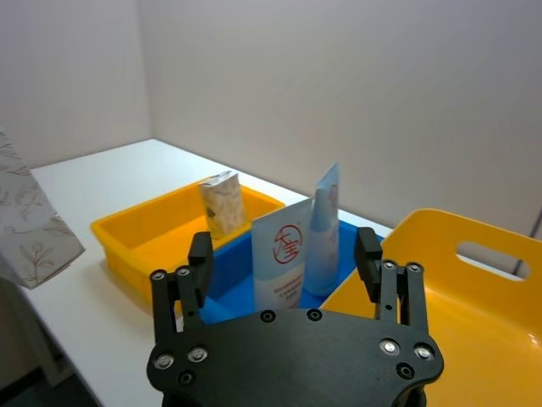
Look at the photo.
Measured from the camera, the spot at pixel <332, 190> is 36.8 cm away.
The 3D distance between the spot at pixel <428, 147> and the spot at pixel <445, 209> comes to 9.4 cm.
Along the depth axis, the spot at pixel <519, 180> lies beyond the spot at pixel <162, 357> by 29.5 cm.
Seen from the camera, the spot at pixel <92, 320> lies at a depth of 40.3 cm.
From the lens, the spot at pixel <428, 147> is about 47.0 cm away.
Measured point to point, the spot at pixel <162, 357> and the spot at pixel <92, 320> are 35.7 cm apart.
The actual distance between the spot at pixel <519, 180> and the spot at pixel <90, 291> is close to 57.1 cm.
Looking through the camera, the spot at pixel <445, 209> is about 48.1 cm away.
